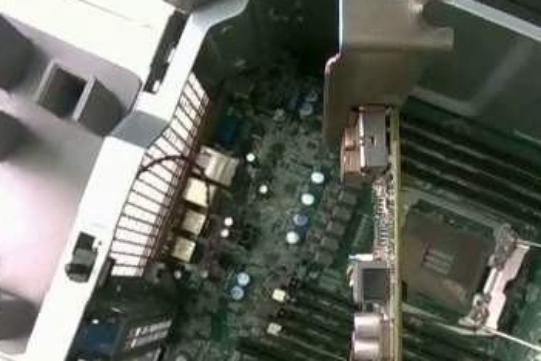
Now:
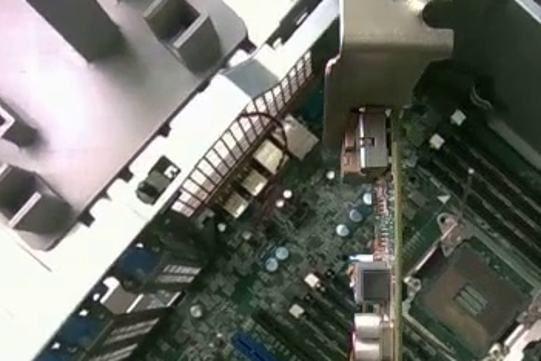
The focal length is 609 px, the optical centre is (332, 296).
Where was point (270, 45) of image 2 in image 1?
[149, 91]
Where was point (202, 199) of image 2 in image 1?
[147, 255]
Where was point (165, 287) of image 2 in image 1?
[142, 350]
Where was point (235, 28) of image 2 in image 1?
[127, 81]
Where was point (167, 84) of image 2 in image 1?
[82, 155]
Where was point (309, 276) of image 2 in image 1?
[275, 292]
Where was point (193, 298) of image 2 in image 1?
[175, 350]
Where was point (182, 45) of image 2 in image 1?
[81, 115]
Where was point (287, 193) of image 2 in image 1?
[228, 221]
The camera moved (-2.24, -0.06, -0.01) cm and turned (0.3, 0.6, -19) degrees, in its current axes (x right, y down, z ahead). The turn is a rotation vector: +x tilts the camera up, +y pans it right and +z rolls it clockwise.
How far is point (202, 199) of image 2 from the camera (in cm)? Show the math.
Match in image 1: (147, 255)
Lens distortion: small
Corrected for the turn = (147, 255) rotated by (-0.3, -0.6, 19) degrees = (163, 199)
Shift in x = 163 - 202 = -39 px
Pixels from centre = 163 - 332 = -169 px
Depth = (focal length * move right - pixels from centre * move ahead) / shift = (609 * (-2.24) - (-169) * (-0.01)) / (-39) = (-1364.16 - 1.69) / (-39) = -1365.85 / (-39) = 35.0 cm
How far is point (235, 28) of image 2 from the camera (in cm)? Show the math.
Match in image 1: (127, 81)
Lens distortion: small
Corrected for the turn = (127, 81) rotated by (-0.3, -0.6, 19) degrees = (201, 28)
Shift in x = 201 - 235 = -34 px
Pixels from centre = 201 - 332 = -131 px
Depth = (focal length * move right - pixels from centre * move ahead) / shift = (609 * (-2.24) - (-131) * (-0.01)) / (-34) = (-1364.16 - 1.31) / (-34) = -1365.47 / (-34) = 40.2 cm
